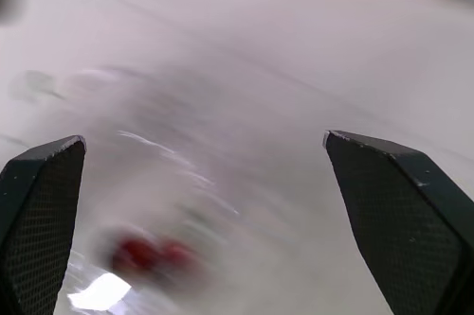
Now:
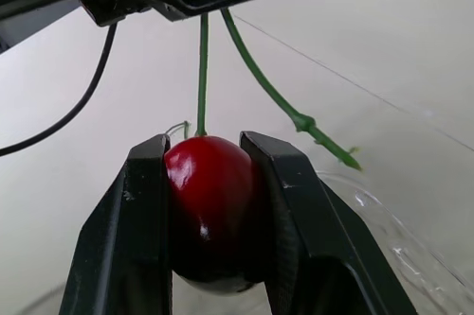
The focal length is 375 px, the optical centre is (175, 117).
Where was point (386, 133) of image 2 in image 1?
[193, 58]
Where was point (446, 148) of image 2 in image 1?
[230, 62]
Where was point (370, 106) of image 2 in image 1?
[184, 42]
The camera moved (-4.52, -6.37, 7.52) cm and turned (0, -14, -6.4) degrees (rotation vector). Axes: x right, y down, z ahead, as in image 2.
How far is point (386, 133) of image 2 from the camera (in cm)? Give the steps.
In image 1: (193, 58)
Lens distortion: small
Corrected for the turn = (193, 58) rotated by (0, 14, 6.4) degrees = (295, 63)
Disparity in x = 295 - 386 = -91 px
Pixels from centre = 295 - 175 = 120 px
Depth = (focal length · move right - pixels from centre · move ahead) / disparity = (375 · (-4.52) - 120 · 7.52) / (-91) = (-1695 - 902.4) / (-91) = -2597.4 / (-91) = 28.5 cm
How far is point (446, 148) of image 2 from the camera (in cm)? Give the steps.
In image 1: (230, 62)
Lens distortion: small
Corrected for the turn = (230, 62) rotated by (0, 14, 6.4) degrees = (335, 70)
Disparity in x = 335 - 446 = -111 px
Pixels from centre = 335 - 175 = 160 px
Depth = (focal length · move right - pixels from centre · move ahead) / disparity = (375 · (-4.52) - 160 · 7.52) / (-111) = (-1695 - 1203.2) / (-111) = -2898.2 / (-111) = 26.1 cm
